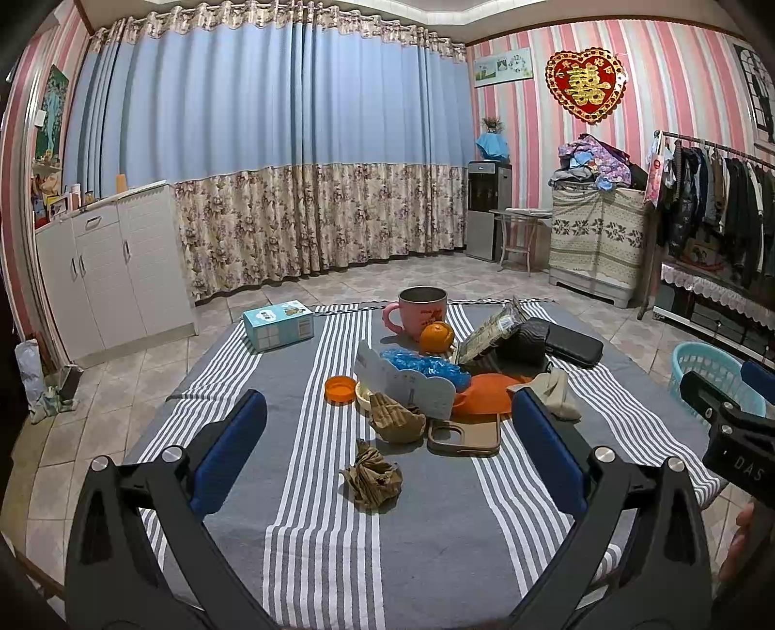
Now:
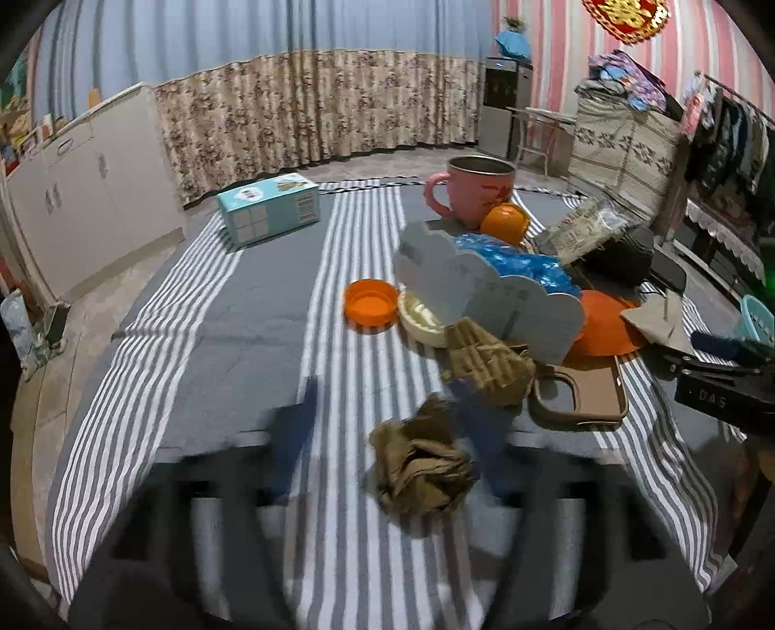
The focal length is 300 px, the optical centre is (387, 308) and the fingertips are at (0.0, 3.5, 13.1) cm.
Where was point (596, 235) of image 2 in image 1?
[491, 337]
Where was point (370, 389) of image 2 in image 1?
[336, 433]
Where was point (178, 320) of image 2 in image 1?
[223, 392]
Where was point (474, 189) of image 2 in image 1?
[416, 314]
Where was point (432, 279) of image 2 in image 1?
[370, 375]
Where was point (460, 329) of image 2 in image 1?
[376, 396]
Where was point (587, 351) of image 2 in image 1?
[471, 411]
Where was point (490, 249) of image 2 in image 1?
[397, 356]
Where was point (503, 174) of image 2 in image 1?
[437, 300]
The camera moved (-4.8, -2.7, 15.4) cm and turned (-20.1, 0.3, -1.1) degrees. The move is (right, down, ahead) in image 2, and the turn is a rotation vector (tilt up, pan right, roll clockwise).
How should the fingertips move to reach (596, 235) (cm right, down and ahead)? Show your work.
Same point in image 1: (491, 337)
Lens distortion: too large to triangulate
Depth ≈ 20.8 cm
Right of the camera ≈ 18.1 cm
Down from the camera ≈ -6.3 cm
Offset = (right, down, depth) - fingertips = (18.1, -6.3, 20.8) - (0.0, 3.5, 13.1) = (18.1, -9.8, 7.7) cm
If I closed now, would that point be between the fingertips? no
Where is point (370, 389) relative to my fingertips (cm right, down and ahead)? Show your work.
Same point in image 1: (336, 433)
Lens distortion: too large to triangulate
Depth ≈ 17.3 cm
Right of the camera = (x - centre x) · depth / focal length = (370 - 387) · 17.3 / 300 = -1.0 cm
Down from the camera = (y - centre y) · depth / focal length = (389 - 308) · 17.3 / 300 = 4.7 cm
Offset = (right, down, depth) - fingertips = (-1.0, 4.7, 17.3) - (0.0, 3.5, 13.1) = (-1.0, 1.2, 4.2) cm
If I closed now, would that point be between the fingertips? no
